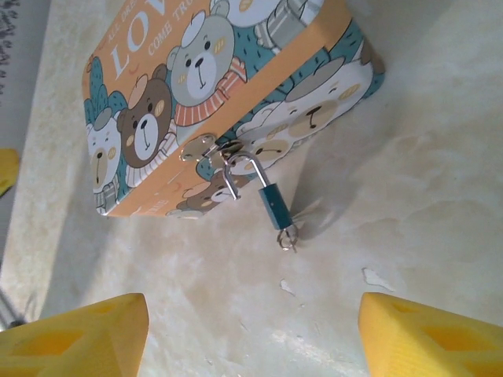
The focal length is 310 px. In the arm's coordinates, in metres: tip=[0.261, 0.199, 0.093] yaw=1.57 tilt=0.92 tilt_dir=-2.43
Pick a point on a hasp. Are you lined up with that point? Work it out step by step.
Hasp: at (206, 150)
Going straight down, the gripper lands at: (360, 286)
Offset right in the image ~ -0.049 m
Offset up in the image ~ 0.067 m
Image right, in the arm's axes = (cos(yaw), sin(yaw)) = (cos(1.57), sin(1.57)) = (0.001, 1.000)
Image up, in the arm's axes = (-sin(yaw), cos(yaw)) = (-1.000, 0.001)
Move = offset right * image right + offset up * image up = -0.049 * (0.001, 1.000) + 0.067 * (-1.000, 0.001) = (-0.067, -0.049) m
New position = tip + move = (0.261, 0.199) + (-0.067, -0.049) = (0.194, 0.150) m
Length of the move = sqrt((-0.067)**2 + (-0.049)**2) = 0.083 m
Lined up (within 0.02 m)? 0.083 >= 0.02, so no
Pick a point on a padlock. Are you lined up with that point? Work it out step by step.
Padlock: at (269, 200)
Going straight down, the gripper lands at: (360, 286)
Offset right in the image ~ -0.036 m
Offset up in the image ~ 0.044 m
Image right, in the arm's axes = (cos(yaw), sin(yaw)) = (cos(1.57), sin(1.57)) = (0.001, 1.000)
Image up, in the arm's axes = (-sin(yaw), cos(yaw)) = (-1.000, 0.001)
Move = offset right * image right + offset up * image up = -0.036 * (0.001, 1.000) + 0.044 * (-1.000, 0.001) = (-0.044, -0.036) m
New position = tip + move = (0.261, 0.199) + (-0.044, -0.036) = (0.217, 0.163) m
Length of the move = sqrt((-0.044)**2 + (-0.036)**2) = 0.057 m
Lined up (within 0.02 m)? 0.057 >= 0.02, so no
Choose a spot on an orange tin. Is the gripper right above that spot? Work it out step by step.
Orange tin: at (221, 94)
Going straight down, the gripper lands at: (360, 286)
Offset right in the image ~ -0.023 m
Offset up in the image ~ 0.082 m
Image right, in the arm's axes = (cos(yaw), sin(yaw)) = (cos(1.57), sin(1.57)) = (0.001, 1.000)
Image up, in the arm's axes = (-sin(yaw), cos(yaw)) = (-1.000, 0.001)
Move = offset right * image right + offset up * image up = -0.023 * (0.001, 1.000) + 0.082 * (-1.000, 0.001) = (-0.082, -0.023) m
New position = tip + move = (0.261, 0.199) + (-0.082, -0.023) = (0.179, 0.176) m
Length of the move = sqrt((-0.082)**2 + (-0.023)**2) = 0.085 m
Lined up (within 0.02 m)? 0.085 >= 0.02, so no
